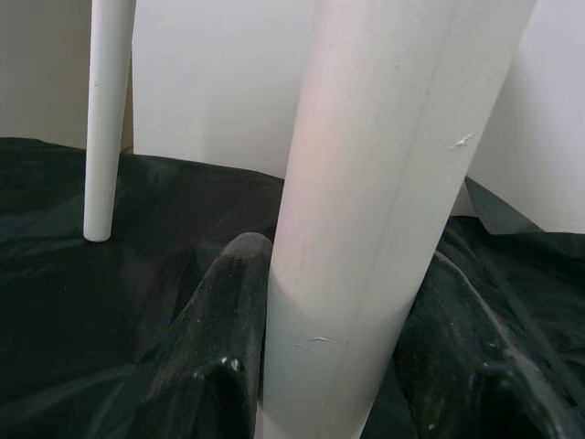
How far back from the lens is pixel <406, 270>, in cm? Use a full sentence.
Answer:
Measured from the camera, pixel <406, 270> is 6.5 cm away.
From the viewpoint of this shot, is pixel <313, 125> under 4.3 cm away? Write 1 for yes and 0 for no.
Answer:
0
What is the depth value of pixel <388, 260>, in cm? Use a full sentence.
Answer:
The z-distance from the camera to pixel <388, 260> is 6.3 cm.
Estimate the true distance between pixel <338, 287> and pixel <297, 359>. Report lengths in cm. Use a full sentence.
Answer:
The distance of pixel <338, 287> from pixel <297, 359> is about 1.8 cm.
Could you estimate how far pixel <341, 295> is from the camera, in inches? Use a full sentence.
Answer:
The depth of pixel <341, 295> is 2.5 in.
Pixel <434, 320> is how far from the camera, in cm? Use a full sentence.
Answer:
From the lens, pixel <434, 320> is about 6.4 cm away.
